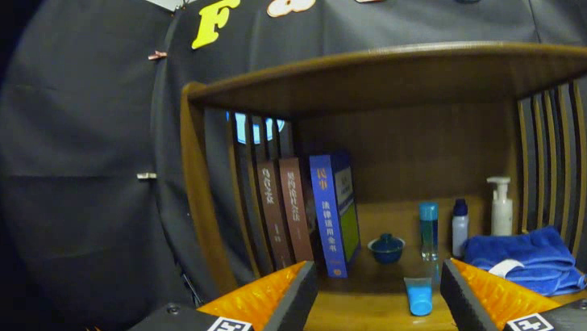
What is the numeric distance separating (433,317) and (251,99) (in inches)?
17.93

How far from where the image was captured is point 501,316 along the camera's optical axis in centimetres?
5.9

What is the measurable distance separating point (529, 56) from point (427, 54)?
4.59 inches

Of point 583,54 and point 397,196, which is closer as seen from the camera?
point 583,54

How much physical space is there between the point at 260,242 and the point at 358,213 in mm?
249

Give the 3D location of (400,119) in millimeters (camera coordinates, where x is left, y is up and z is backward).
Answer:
(-231, 117, -540)

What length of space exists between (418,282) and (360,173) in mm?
302

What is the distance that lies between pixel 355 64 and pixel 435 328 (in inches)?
15.75

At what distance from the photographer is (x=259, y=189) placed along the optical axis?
0.50 meters

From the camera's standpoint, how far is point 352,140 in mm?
591

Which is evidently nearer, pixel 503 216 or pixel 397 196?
pixel 503 216

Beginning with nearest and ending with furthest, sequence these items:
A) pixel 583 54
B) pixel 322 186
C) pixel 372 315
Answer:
pixel 583 54 → pixel 372 315 → pixel 322 186

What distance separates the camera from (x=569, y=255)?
20.1cm

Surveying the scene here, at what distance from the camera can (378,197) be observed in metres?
0.58

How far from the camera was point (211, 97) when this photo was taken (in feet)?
1.11

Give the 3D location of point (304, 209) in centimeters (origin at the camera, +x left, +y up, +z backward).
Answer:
(-1.7, -9.2, -48.1)

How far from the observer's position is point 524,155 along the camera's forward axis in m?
0.39

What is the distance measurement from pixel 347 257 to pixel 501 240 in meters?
0.30

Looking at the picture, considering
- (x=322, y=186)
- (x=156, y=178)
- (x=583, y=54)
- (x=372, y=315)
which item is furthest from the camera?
(x=156, y=178)

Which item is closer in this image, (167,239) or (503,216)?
(503,216)

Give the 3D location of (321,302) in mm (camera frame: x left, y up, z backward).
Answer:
(-29, -271, -404)

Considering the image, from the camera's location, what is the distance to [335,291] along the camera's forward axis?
0.43m

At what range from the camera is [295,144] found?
0.64 meters
